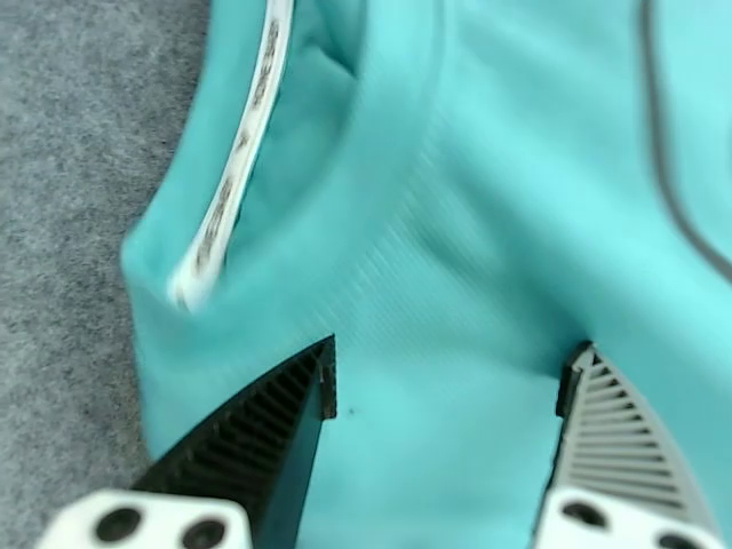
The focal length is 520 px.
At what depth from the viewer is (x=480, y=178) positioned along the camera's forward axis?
13.1 centimetres

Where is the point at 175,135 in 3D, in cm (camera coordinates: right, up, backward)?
(-6.0, 4.4, -17.3)

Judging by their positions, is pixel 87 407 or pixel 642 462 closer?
pixel 642 462

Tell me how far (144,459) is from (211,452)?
0.10 meters

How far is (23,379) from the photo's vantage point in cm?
17.2

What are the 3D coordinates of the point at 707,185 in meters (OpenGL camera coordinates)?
(0.090, 0.021, -0.133)

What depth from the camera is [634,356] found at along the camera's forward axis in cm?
13.2

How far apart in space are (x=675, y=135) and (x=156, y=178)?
153 millimetres

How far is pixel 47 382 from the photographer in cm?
17.3

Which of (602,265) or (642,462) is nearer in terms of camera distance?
(642,462)

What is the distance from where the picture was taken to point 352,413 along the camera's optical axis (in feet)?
0.48

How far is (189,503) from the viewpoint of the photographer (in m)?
0.07

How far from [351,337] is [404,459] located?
0.128 ft

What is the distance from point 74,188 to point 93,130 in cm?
2.0

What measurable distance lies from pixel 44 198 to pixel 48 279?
0.03 metres

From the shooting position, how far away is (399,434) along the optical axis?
0.482ft

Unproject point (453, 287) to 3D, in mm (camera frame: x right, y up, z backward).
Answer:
(26, -5, -138)

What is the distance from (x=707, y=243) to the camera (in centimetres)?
13.2

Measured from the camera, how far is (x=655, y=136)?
0.13 meters

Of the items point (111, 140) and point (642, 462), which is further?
point (111, 140)

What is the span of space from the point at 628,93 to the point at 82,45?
6.50 inches
